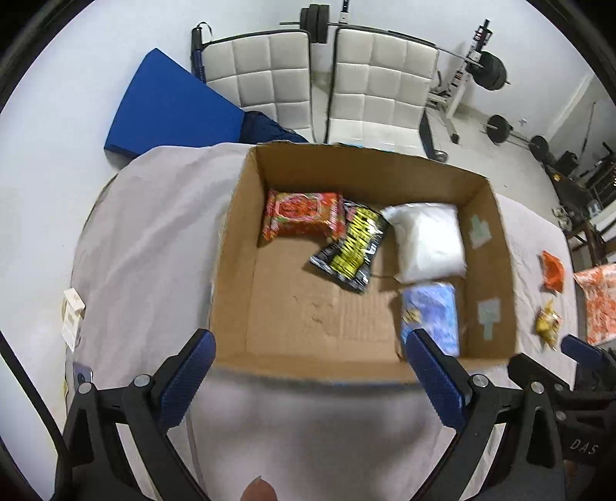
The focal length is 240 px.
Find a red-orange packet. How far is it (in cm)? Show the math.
Location: (302, 214)
Opposite edges: (264, 215), (344, 218)
Apparent size = sqrt((344 - 264)**2 + (218 - 215)**2) = 80 px
True size ~ 10.8 cm
Depth = focal length * true size / apparent size = 240 * 10.8 / 80 = 32.4 cm
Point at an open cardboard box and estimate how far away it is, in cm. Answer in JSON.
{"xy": [231, 247], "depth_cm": 23.4}
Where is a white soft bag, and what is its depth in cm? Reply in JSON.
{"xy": [426, 239], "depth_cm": 26.9}
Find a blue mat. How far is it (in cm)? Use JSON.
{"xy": [173, 112], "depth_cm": 43.3}
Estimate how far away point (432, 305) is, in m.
0.258
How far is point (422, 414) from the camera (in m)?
0.245
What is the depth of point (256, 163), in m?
0.281
